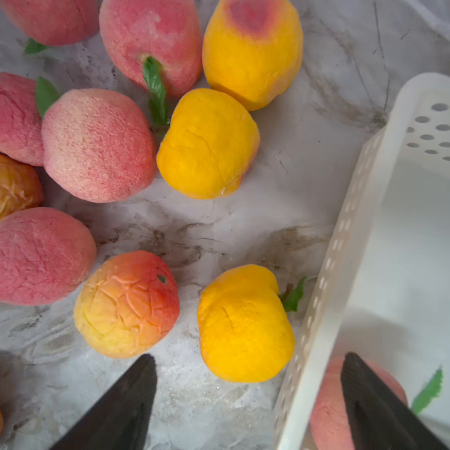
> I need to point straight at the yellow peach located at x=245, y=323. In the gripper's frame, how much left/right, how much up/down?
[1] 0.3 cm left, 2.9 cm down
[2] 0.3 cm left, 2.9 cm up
[1]
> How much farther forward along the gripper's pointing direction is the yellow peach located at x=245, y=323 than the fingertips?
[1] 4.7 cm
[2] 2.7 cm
[1]
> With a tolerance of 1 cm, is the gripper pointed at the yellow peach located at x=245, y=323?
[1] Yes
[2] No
[2]
